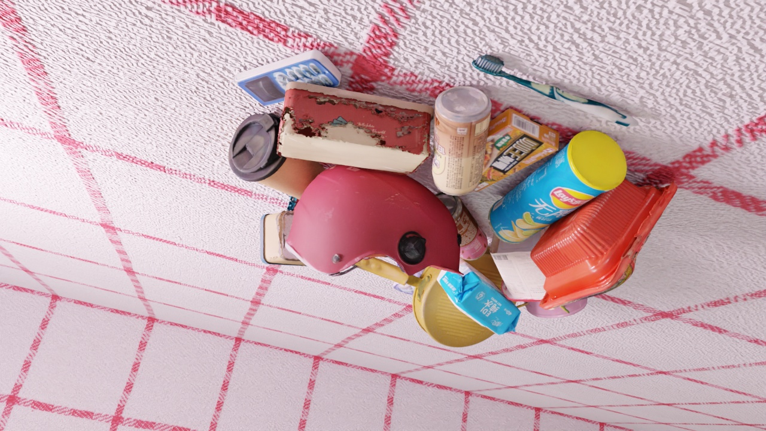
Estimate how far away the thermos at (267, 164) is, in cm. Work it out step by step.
Edge pixels: (237, 128), (302, 193)
True size across the line of sight ≈ 12.4 cm
Apparent size = √((302 − 237)² + (193 − 128)²) = 92 px
Focal length ≈ 550 px
Distance from the camera = focal length × true size ÷ apparent size = 550 × 12.4 ÷ 92 = 74.1 cm
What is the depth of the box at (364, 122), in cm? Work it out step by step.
Edge pixels: (280, 119), (429, 142)
True size across the line of sight ≈ 17.1 cm
Apparent size = √((429 − 280)² + (142 − 119)²) = 151 px
Distance from the camera = focal length × true size ÷ apparent size = 550 × 17.1 ÷ 151 = 62.3 cm
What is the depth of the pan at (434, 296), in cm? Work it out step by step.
Edge pixels: (357, 265), (492, 259)
True size across the line of sight ≈ 23.9 cm
Apparent size = √((492 − 357)² + (265 − 259)²) = 135 px
Distance from the camera = focal length × true size ÷ apparent size = 550 × 23.9 ÷ 135 = 97.4 cm
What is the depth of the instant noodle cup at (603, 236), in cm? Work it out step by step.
Edge pixels: (540, 270), (677, 186)
True size across the line of sight ≈ 20.2 cm
Apparent size = √((677 − 540)² + (270 − 186)²) = 161 px
Distance from the camera = focal length × true size ÷ apparent size = 550 × 20.2 ÷ 161 = 69.0 cm
